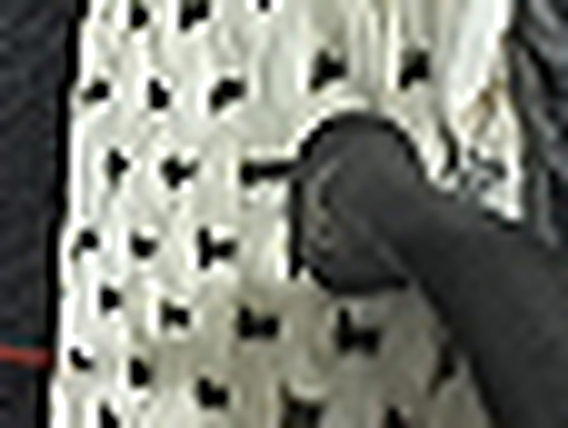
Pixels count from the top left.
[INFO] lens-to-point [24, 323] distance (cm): 29.8
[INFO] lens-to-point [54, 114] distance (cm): 29.9
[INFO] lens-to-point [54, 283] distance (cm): 30.3
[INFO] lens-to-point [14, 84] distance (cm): 29.2
